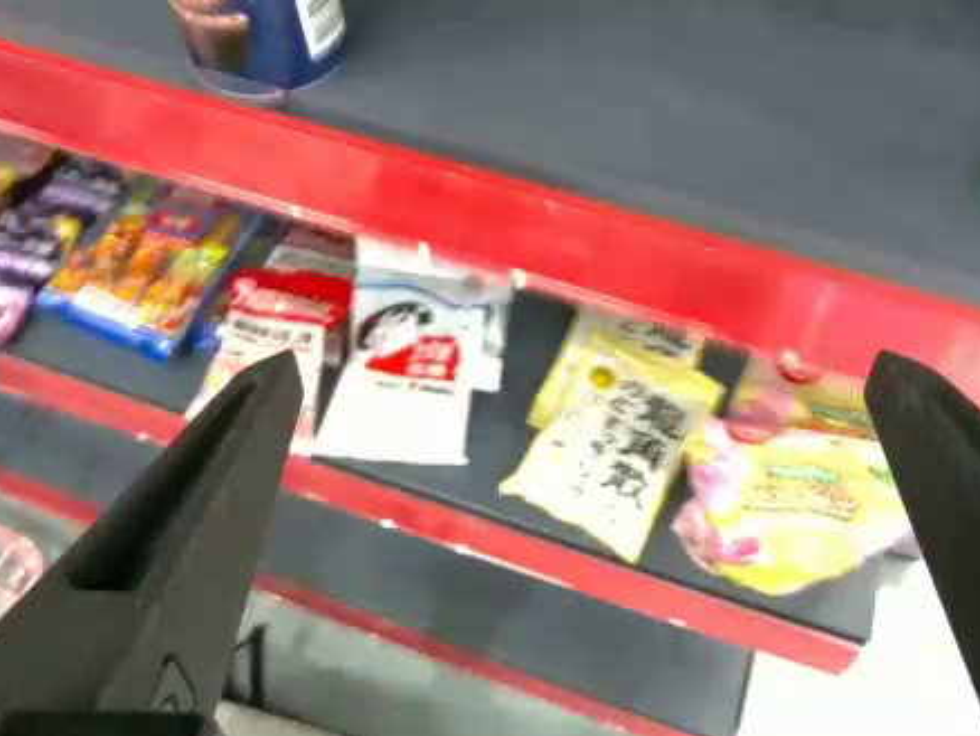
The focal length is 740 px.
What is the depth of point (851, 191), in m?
0.278
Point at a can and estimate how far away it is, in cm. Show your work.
Position in the image: (265, 43)
Edge pixels: (189, 49), (341, 49)
Span in pixels = 341 - 189 = 152 px
Actual span ≈ 5.6 cm
Distance from the camera = focal length · actual span / span in pixels = 740 · 5.6 / 152 = 27.3 cm
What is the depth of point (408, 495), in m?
0.667
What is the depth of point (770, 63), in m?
0.315
